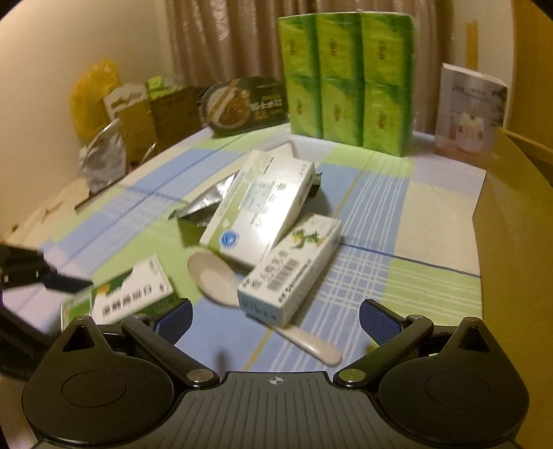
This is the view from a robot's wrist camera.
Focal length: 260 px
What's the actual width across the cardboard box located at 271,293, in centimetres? The cardboard box located at 271,293: about 4.5 centimetres.
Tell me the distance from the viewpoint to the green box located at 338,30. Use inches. Maybe 12.6 inches.
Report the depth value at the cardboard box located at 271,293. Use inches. 7.1 inches, roughly.
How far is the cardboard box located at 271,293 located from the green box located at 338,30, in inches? Roughly 16.8 inches in a straight line.
